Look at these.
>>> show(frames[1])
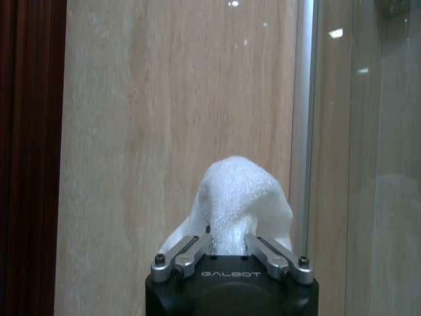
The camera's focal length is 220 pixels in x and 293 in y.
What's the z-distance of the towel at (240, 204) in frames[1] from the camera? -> It's roughly 6.5 inches from the lens.
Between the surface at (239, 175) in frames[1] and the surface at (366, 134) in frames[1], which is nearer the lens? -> The surface at (239, 175) in frames[1] is the nearer one.
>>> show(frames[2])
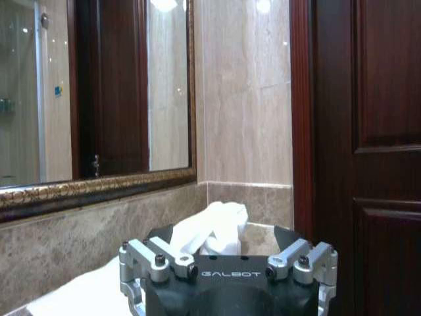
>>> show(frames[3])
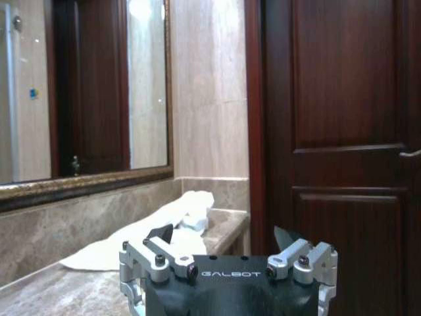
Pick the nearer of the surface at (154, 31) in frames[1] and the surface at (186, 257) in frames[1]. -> The surface at (186, 257) in frames[1] is closer to the camera.
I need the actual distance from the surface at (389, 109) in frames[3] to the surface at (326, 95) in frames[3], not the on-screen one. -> About 9.6 inches, straight-line.
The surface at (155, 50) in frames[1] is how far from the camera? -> Its depth is about 13.0 inches.
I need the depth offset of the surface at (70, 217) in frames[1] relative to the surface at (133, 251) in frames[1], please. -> Just about -2.0 inches.
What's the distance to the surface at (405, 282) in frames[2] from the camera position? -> 28.6 inches or so.
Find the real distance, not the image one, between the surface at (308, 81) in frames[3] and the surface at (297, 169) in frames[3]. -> Looks like 12.7 inches.
